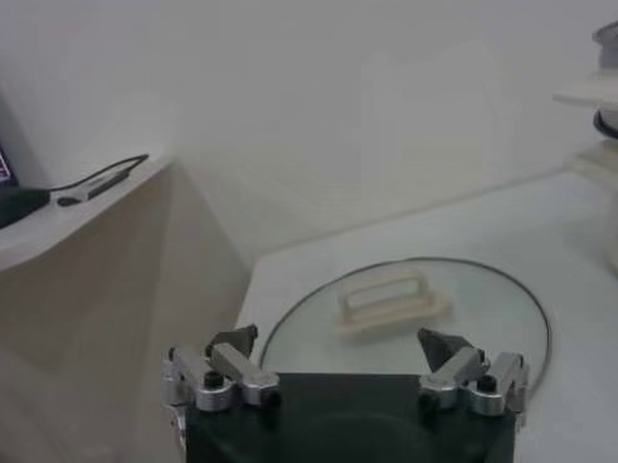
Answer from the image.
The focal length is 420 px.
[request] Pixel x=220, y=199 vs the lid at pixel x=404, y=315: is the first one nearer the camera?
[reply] no
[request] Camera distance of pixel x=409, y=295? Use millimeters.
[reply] approximately 388 mm
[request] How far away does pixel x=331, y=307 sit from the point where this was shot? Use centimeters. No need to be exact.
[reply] approximately 49 cm
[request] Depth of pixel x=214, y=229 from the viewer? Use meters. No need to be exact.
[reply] approximately 0.69 m
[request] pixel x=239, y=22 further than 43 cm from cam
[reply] yes
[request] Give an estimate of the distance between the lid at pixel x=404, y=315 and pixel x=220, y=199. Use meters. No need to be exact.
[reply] approximately 0.39 m
